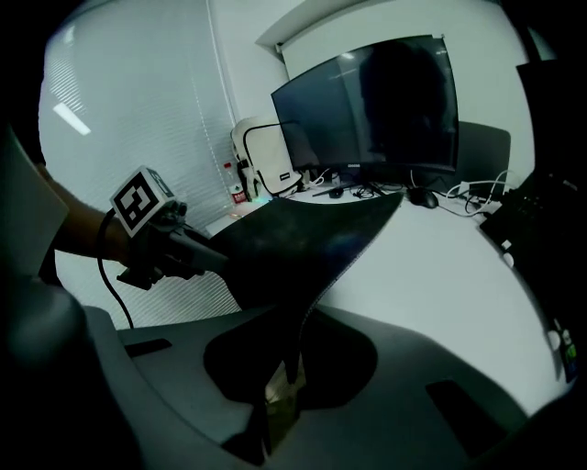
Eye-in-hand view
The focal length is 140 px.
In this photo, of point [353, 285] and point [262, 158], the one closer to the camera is point [353, 285].
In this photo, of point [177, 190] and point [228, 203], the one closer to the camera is point [177, 190].
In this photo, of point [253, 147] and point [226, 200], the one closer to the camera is point [253, 147].
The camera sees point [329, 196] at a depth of 0.51 m.
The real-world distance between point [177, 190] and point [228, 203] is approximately 0.26 m.
